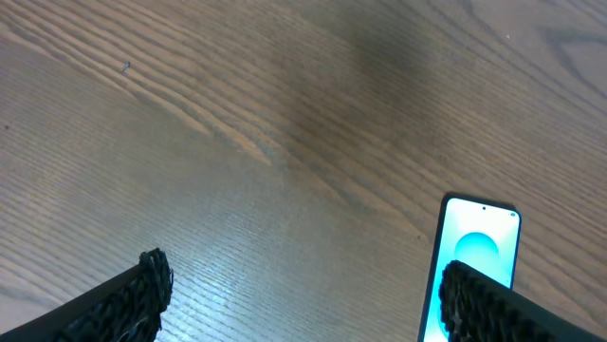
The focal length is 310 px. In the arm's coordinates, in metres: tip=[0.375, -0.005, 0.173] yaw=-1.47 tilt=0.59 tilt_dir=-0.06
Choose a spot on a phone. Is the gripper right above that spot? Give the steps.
Phone: at (479, 222)
Spot straight below the gripper: (282, 235)
Gap right in the image: about 0.182 m
Gap up in the image: about 0.013 m
Image right, in the arm's axes = (cos(yaw), sin(yaw)) = (cos(-1.47), sin(-1.47)) = (0.101, -0.995)
Image up, in the arm's axes = (-sin(yaw), cos(yaw)) = (0.995, 0.101)
Move = gap right * image right + gap up * image up = 0.182 * (0.101, -0.995) + 0.013 * (0.995, 0.101) = (0.031, -0.180) m
New position = tip + move = (0.375, -0.005) + (0.031, -0.180) = (0.406, -0.185) m
Distance to move = sqrt(0.031^2 + (-0.180)^2) = 0.183 m
Lined up (within 0.02 m)? 0.183 >= 0.02, so no
